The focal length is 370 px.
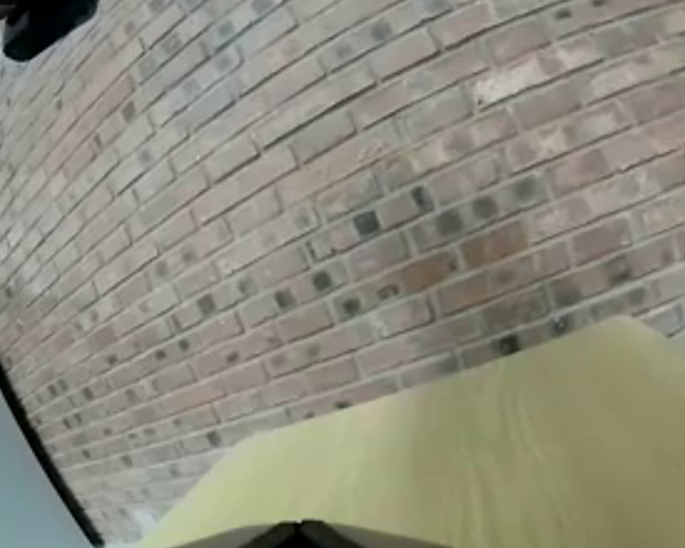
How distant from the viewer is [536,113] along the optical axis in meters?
0.583

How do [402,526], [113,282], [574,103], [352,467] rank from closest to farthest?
[402,526] → [352,467] → [574,103] → [113,282]

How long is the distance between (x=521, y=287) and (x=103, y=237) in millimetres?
916

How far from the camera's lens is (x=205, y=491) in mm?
431

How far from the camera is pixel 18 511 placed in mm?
812

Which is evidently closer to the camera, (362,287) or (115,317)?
(362,287)

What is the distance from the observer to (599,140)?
564 mm

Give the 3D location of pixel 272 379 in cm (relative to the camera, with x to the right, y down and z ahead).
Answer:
(-14.7, 22.4, 76.1)

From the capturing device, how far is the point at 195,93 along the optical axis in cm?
71.1

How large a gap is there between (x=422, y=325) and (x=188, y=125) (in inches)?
24.04

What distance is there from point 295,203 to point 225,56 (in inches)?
13.09

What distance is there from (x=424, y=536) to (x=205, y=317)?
26.39 inches

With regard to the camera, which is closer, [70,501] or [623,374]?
[623,374]

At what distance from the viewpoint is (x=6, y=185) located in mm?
881

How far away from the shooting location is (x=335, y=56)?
643 mm

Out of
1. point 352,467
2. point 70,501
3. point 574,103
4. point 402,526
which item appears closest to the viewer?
point 402,526

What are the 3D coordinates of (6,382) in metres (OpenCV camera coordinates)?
(-1.243, 0.363, 1.028)

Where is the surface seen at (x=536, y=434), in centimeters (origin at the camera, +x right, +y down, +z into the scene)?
(16.5, 12.8, 28.0)

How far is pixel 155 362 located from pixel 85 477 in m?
0.650

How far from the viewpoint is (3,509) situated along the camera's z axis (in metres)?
0.771

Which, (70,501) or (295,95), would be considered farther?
(70,501)

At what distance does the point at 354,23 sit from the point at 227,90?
10.54 inches

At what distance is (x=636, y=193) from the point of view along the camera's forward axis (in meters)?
0.558
